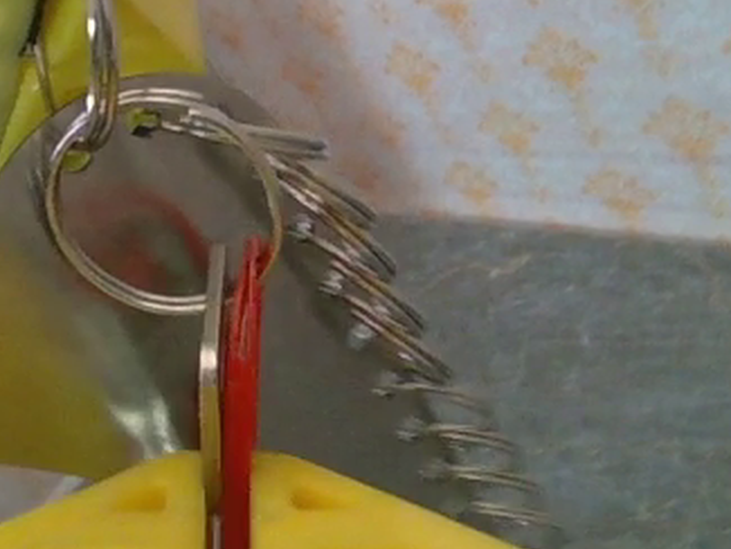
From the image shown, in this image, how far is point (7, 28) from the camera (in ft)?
0.27

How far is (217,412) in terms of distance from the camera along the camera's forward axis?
8.4 cm

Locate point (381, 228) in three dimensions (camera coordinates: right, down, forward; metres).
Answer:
(0.014, -0.046, 0.875)

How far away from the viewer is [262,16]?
2.599ft

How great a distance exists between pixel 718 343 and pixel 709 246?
0.298 ft

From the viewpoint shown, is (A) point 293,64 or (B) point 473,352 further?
(A) point 293,64

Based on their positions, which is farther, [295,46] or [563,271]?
[295,46]

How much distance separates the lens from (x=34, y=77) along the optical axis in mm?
91

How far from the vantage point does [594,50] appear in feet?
1.97

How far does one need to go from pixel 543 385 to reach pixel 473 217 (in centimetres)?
22.0

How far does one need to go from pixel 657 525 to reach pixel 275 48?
1.687 ft

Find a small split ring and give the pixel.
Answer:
(158, 205)

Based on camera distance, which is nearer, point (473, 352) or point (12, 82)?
point (12, 82)

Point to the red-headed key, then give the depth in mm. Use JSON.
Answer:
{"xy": [237, 363], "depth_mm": 83}

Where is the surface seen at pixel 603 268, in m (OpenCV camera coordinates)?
(0.175, -0.006, 0.693)

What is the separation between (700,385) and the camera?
0.58 metres

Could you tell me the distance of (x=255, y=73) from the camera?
868 mm

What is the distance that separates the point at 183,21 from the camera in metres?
0.10
